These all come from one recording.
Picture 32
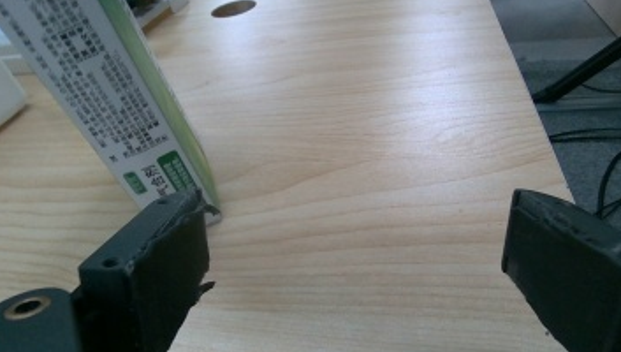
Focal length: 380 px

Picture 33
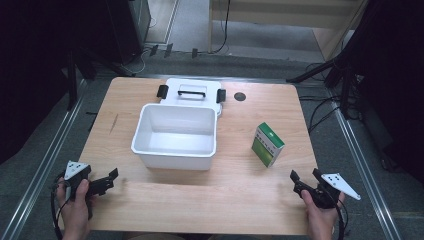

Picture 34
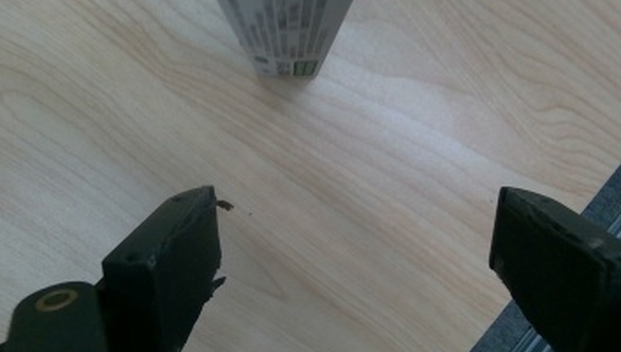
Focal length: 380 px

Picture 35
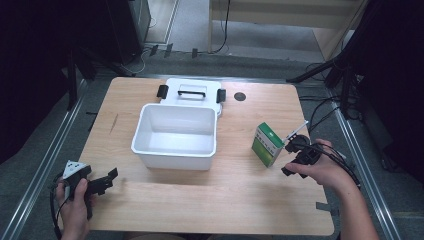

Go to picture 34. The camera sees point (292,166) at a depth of 18.0 cm.
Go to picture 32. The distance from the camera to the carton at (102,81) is 12.8 cm.
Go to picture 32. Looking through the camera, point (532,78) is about 134.2 cm away.
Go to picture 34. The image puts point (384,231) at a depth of 18.7 cm.
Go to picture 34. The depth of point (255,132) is 17.6 cm.
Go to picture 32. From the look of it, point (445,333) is 12.2 cm from the camera.
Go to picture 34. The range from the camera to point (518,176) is 19.0 cm.
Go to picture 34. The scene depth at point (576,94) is 18.7 cm.
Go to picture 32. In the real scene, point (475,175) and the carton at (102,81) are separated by 15.4 cm, point to point.
